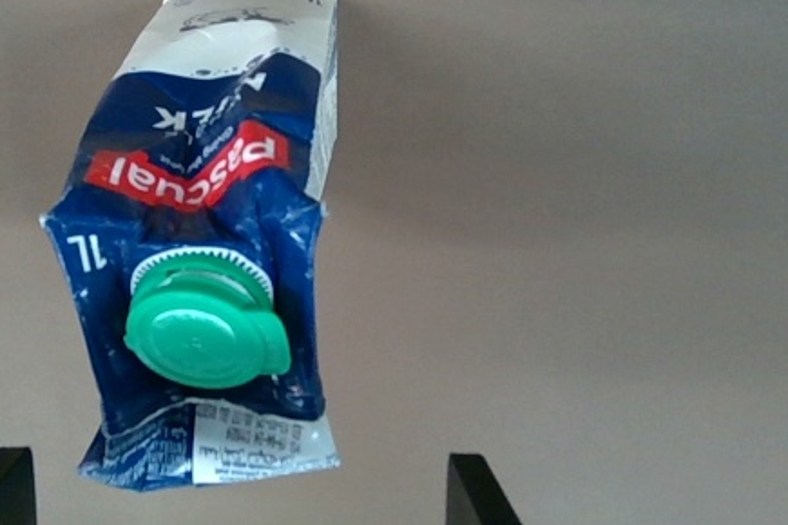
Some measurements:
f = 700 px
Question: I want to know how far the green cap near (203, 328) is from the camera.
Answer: about 14.0 cm

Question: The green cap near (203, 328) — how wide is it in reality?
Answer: about 3.0 cm

